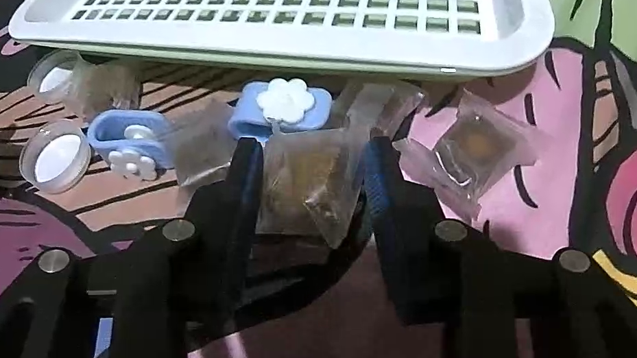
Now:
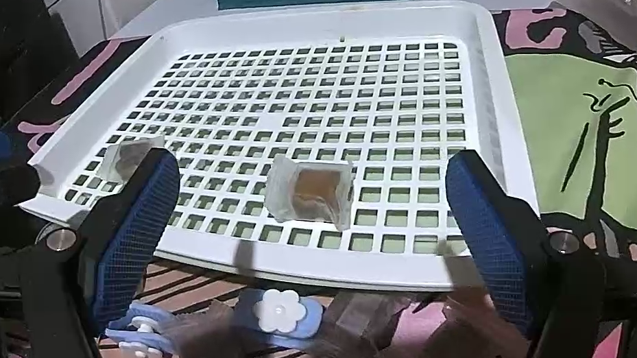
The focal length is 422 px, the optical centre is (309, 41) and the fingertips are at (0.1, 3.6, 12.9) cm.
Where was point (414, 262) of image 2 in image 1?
[430, 42]
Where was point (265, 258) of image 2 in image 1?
[272, 42]
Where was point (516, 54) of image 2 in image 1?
out of view
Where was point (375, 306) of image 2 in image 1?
[387, 97]
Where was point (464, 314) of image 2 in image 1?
[483, 111]
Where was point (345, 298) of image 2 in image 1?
[355, 89]
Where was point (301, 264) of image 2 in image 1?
[311, 46]
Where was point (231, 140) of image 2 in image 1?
out of view
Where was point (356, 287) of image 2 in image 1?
[369, 68]
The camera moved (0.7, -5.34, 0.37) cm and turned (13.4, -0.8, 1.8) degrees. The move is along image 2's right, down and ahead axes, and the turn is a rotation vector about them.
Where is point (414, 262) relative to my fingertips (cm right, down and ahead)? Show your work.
Same point in image 1: (430, 42)
Lens distortion: too large to triangulate
Depth: about 15.0 cm
Right of the camera: about 4.2 cm
Down from the camera: about 8.9 cm
Offset = (right, down, depth) - fingertips = (4.2, 8.9, 15.0) - (0.1, 3.6, 12.9) = (4.1, 5.3, 2.1) cm
Would closing now pinch that exact spot? no
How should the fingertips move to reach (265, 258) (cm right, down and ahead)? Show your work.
Same point in image 1: (272, 42)
Lens distortion: too large to triangulate
Depth: about 16.4 cm
Right of the camera: about -1.9 cm
Down from the camera: about 9.4 cm
Offset = (right, down, depth) - fingertips = (-1.9, 9.4, 16.4) - (0.1, 3.6, 12.9) = (-2.0, 5.8, 3.5) cm
Would closing now pinch that exact spot? no
